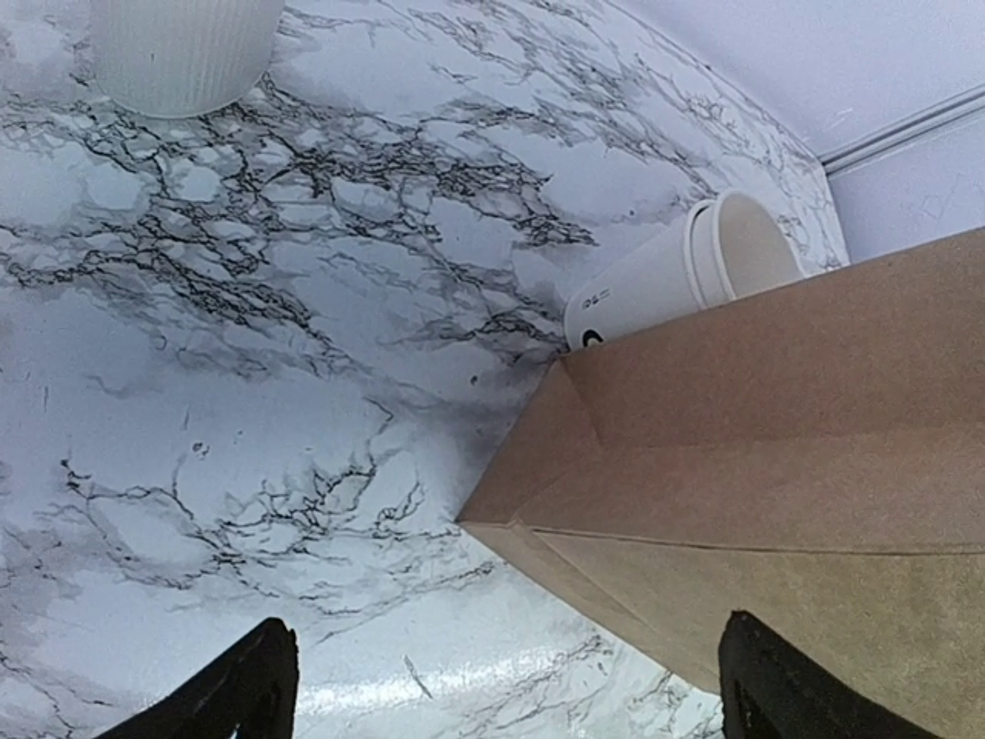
If every pixel's x were replaced by width minus x, which side would the lidless white cup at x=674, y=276 land on, left or right? Format: JSON -> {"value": "left"}
Sweeping sideways from the photo's centre, which direction gets you to the lidless white cup before you hit the edge, right or left? Format: JSON -> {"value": "right"}
